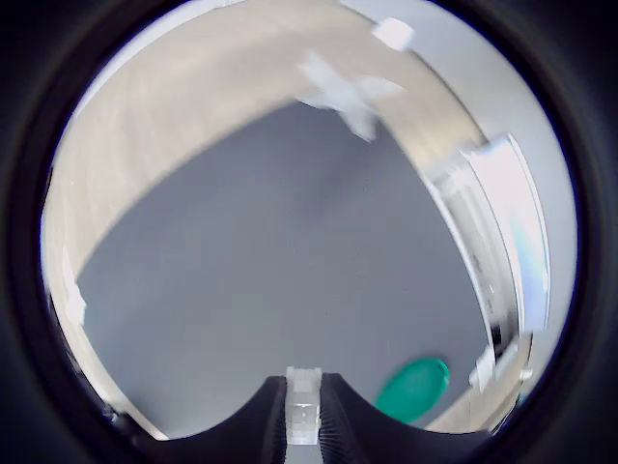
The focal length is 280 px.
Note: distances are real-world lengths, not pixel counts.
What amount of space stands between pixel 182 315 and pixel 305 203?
12.7cm

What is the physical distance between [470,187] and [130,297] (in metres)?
0.346

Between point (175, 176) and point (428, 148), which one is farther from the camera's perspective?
point (428, 148)

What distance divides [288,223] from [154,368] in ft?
0.590

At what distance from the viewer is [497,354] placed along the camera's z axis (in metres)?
0.234

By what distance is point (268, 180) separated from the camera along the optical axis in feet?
0.633

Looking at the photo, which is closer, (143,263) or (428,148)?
(143,263)

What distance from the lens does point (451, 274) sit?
8.41 inches

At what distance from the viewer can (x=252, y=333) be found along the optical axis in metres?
0.184

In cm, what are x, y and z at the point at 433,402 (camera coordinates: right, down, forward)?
(13.1, 17.6, 20.1)

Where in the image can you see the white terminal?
[303, 406]

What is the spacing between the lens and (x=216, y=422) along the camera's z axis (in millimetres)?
170

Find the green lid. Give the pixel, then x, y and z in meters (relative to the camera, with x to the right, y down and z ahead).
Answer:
(413,390), at (0.099, 0.146, 0.202)

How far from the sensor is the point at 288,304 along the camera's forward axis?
19.0 cm

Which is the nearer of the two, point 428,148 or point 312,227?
point 312,227

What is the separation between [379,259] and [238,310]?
111mm

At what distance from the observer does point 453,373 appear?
0.692 ft

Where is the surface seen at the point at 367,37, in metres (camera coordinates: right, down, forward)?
(0.069, -0.252, 0.221)

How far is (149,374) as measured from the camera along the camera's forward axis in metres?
0.164
